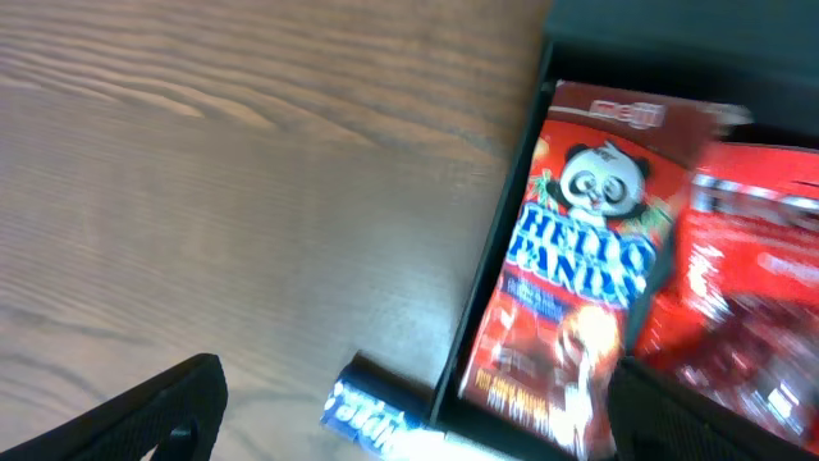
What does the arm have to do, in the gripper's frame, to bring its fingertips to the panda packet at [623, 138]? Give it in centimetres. 8.2 right, 3.4 up, 8.9 forward
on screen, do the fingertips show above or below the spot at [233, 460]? above
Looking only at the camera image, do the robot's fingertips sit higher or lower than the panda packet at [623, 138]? lower
